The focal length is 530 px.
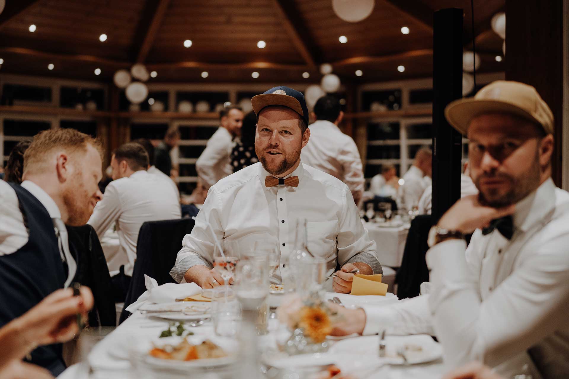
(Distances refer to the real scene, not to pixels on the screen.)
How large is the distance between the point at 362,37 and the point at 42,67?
609 cm

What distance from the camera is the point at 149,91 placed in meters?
11.7

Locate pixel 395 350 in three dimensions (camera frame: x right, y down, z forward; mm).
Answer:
(294, 427, 1402)

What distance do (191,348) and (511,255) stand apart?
0.88 meters

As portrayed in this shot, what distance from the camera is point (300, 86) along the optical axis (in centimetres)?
1167

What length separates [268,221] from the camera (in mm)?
2590

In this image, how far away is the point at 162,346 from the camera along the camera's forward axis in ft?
4.15

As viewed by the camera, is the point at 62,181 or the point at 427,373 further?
the point at 62,181

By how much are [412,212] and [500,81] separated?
195 inches

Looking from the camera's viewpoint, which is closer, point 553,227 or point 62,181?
point 553,227

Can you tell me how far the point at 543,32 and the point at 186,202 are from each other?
669 cm

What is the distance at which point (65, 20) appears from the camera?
8.98 meters

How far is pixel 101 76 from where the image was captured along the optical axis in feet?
36.3

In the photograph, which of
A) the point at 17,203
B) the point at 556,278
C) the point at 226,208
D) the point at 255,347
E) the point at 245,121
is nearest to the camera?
the point at 255,347

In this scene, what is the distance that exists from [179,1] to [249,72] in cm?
233

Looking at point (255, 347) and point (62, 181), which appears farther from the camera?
point (62, 181)

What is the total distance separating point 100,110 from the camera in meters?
11.5

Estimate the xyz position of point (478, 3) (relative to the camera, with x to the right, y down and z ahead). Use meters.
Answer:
(2.66, -2.56, 7.26)

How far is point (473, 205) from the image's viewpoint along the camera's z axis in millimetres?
1390

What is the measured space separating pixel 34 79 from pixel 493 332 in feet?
37.1

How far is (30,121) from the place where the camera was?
426 inches

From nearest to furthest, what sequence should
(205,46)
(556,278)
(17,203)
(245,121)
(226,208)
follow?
(556,278)
(17,203)
(226,208)
(245,121)
(205,46)

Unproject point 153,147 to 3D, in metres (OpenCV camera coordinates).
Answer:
(-1.33, -0.43, 5.38)
